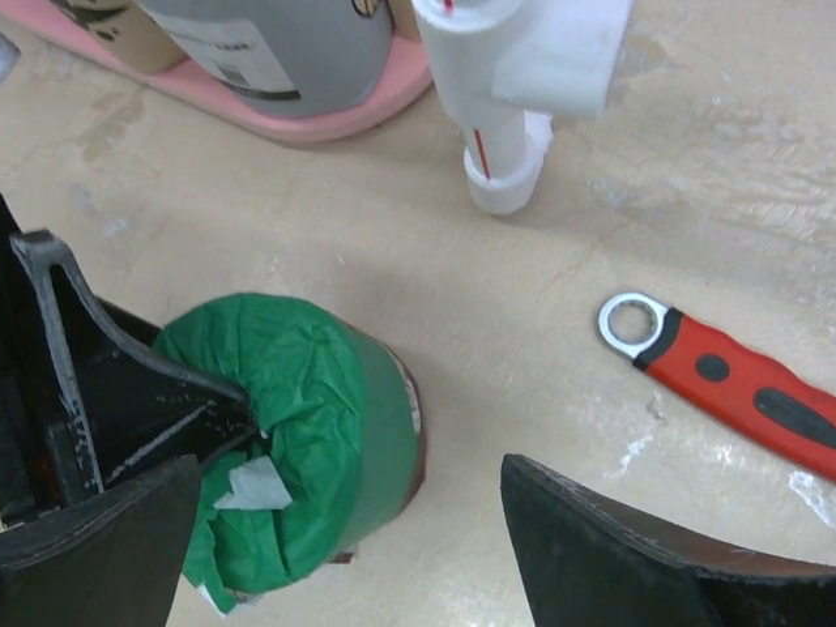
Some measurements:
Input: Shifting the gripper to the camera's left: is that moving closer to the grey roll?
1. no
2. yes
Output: 2.
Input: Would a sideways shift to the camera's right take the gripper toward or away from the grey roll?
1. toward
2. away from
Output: 2.
